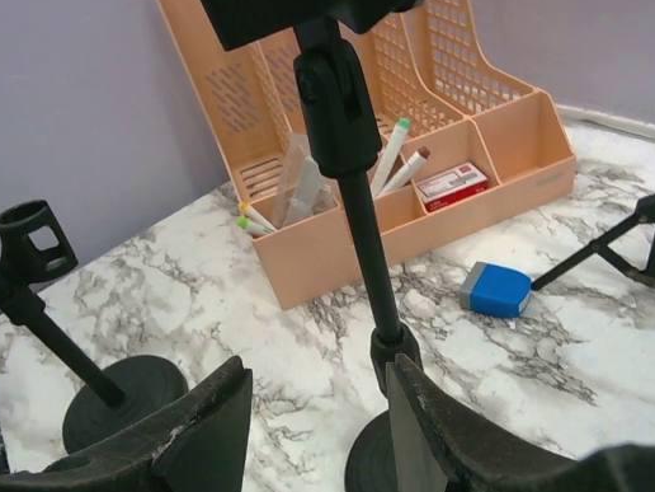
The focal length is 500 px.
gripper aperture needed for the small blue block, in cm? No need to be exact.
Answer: 5
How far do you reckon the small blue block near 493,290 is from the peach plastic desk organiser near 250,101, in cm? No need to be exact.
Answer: 44
